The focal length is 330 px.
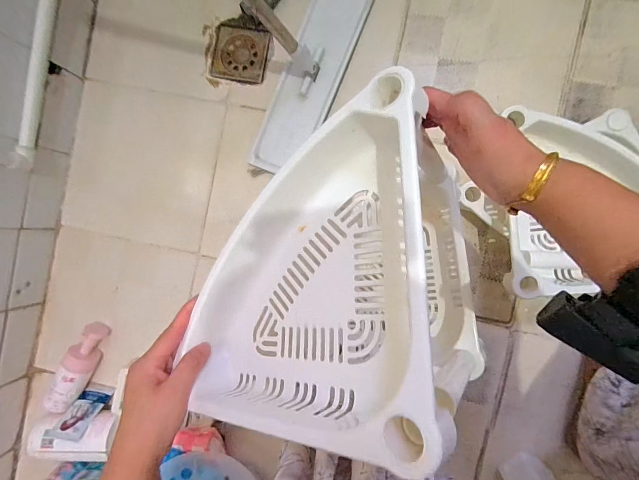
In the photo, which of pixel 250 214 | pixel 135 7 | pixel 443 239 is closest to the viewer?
pixel 250 214

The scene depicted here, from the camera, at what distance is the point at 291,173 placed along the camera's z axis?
12.14 inches

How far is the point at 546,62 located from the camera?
579 millimetres

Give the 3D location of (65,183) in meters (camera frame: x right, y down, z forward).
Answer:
(-0.520, -0.115, 0.667)

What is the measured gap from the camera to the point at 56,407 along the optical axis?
619 millimetres

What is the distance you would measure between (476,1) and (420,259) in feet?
2.059

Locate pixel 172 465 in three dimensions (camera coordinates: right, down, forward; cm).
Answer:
(-25.4, 38.8, 56.3)

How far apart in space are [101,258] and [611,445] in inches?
35.40

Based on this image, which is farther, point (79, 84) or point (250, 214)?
point (79, 84)

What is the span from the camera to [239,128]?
645 mm

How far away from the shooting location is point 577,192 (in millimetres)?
235

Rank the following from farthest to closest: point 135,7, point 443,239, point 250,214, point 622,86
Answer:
point 135,7 > point 622,86 > point 443,239 > point 250,214

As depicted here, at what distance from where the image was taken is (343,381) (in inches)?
11.13

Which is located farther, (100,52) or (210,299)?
(100,52)

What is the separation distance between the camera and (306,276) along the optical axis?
330 millimetres

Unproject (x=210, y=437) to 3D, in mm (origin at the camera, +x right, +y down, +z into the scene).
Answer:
(-193, 350, 579)

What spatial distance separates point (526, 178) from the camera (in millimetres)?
249

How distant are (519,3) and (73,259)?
987 millimetres

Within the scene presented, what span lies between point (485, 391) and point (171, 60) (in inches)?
34.21

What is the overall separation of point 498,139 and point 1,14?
72.6 centimetres

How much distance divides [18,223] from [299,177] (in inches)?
23.79

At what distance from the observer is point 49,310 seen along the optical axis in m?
0.688
